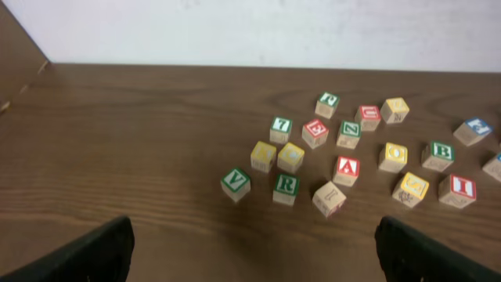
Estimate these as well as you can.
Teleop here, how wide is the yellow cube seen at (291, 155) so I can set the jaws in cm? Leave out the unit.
3.6

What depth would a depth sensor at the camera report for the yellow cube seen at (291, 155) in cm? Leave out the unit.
36.9

